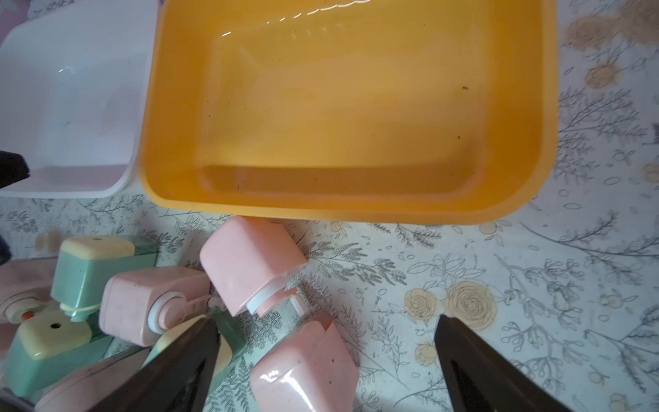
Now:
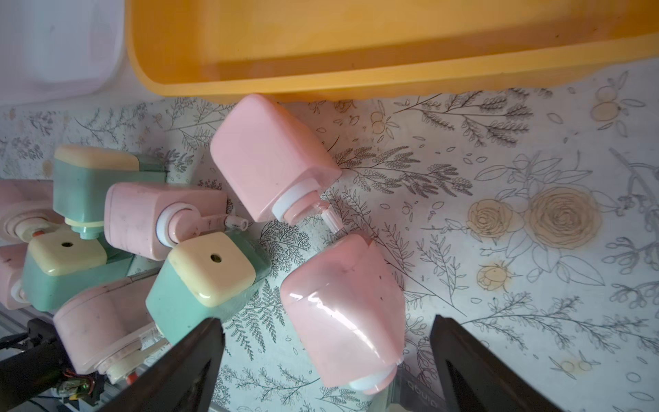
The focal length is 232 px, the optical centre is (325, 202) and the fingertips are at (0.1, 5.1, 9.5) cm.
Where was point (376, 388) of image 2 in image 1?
out of view
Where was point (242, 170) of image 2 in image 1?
[224, 275]
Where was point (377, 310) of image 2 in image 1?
[325, 394]
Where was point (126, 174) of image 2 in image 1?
[123, 260]
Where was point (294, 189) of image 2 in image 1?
[264, 290]
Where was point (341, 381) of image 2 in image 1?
out of view
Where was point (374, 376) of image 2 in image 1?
out of view
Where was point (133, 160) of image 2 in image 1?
[129, 247]
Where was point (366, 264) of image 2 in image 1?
[319, 352]
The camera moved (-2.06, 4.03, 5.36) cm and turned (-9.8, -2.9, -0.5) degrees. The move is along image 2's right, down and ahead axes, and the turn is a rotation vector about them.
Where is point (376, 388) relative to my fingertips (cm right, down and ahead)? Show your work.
In image 1: out of view, so can't triangulate
Depth ≈ 12.7 cm
Right of the camera ≈ 2.8 cm
Down from the camera ≈ 9.5 cm
From the fingertips = (right, down, depth) − fingertips = (2.8, 9.5, 12.7) − (0.1, 5.1, 9.5) = (2.7, 4.4, 3.2) cm
If I closed now, would that point be between the fingertips? no
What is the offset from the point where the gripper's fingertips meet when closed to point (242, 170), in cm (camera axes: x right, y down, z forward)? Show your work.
In image 1: (224, 275)
Lens distortion: small, but non-square pixels can throw off triangulation
Depth ≈ 14.9 cm
Right of the camera ≈ -5.3 cm
Down from the camera ≈ -1.9 cm
From the fingertips = (right, down, depth) − fingertips = (-5.3, -1.9, 14.9) − (0.1, 5.1, 9.5) = (-5.4, -7.0, 5.4) cm
If I closed now, would that point be between the fingertips? no
